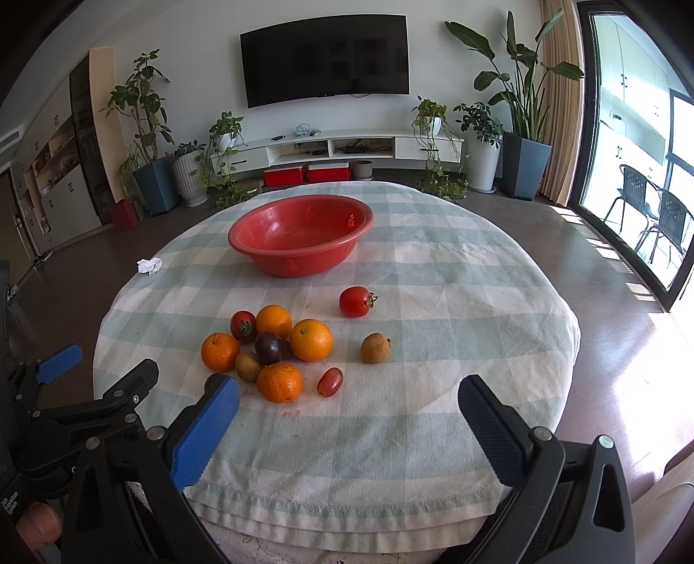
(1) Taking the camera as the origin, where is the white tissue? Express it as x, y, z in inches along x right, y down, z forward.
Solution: (-13.5, -2.3, 14.4)
